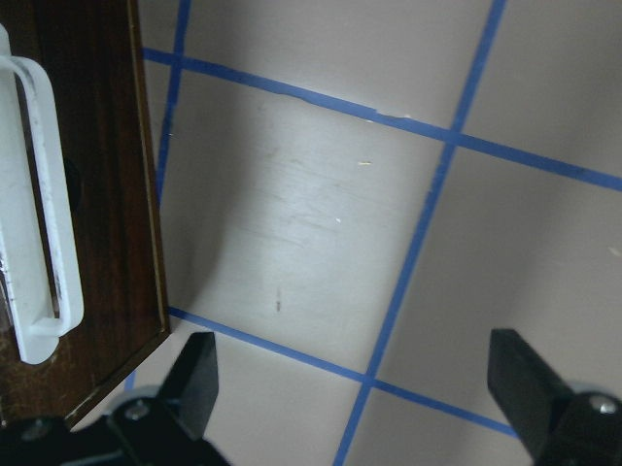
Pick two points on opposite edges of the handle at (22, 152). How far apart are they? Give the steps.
Actual size ≈ 19.3 cm
Edge pixels: (5, 30), (51, 352)
Size in the image = sqrt((51 - 5)^2 + (352 - 30)^2) = 325 px
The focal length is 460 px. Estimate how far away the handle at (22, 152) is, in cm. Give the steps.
Distance = focal length * actual size / size in the image = 460 * 19.3 / 325 = 27.3 cm
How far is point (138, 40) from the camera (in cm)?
37.6
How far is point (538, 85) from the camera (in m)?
0.333
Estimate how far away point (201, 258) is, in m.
0.426
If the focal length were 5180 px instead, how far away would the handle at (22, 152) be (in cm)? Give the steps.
Distance = focal length * actual size / size in the image = 5180 * 19.3 / 325 = 307.6 cm
